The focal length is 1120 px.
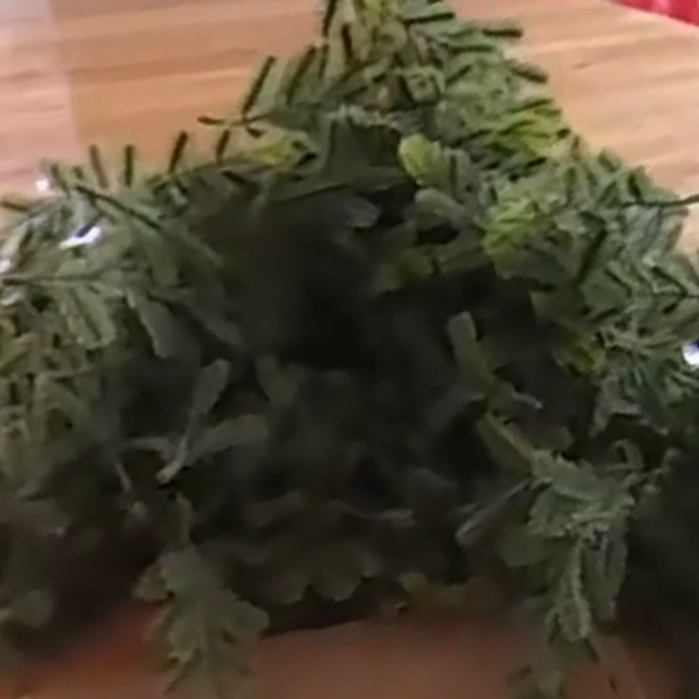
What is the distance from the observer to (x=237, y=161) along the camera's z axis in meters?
0.51

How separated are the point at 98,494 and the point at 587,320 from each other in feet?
0.71

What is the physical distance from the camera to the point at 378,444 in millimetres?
491

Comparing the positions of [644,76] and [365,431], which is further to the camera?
[644,76]

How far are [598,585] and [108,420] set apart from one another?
21.2 cm

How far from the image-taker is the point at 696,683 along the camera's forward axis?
1.439 feet

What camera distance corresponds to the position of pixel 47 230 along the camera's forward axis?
0.59 meters

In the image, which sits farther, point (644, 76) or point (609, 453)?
point (644, 76)

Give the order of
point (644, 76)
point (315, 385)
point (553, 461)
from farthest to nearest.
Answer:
point (644, 76) → point (315, 385) → point (553, 461)

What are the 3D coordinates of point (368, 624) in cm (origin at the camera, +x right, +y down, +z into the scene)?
(0.8, 11.2, 45.1)

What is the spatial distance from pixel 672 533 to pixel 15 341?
0.975ft

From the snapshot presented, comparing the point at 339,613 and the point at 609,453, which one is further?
the point at 609,453

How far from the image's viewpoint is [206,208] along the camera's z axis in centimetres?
51.2

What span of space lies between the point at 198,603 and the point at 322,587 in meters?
0.05

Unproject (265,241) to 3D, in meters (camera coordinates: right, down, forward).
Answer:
(-0.037, -0.048, 0.514)

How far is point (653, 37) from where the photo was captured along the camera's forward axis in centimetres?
105.9

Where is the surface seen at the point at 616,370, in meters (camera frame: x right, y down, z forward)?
(0.126, 0.010, 0.517)

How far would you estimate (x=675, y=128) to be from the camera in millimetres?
833

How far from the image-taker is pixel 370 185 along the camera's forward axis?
0.50m

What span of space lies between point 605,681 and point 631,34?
2.572 feet

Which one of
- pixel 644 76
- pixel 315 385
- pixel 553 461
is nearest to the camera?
pixel 553 461

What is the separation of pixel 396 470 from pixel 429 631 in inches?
2.91

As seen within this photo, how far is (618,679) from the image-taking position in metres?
0.45
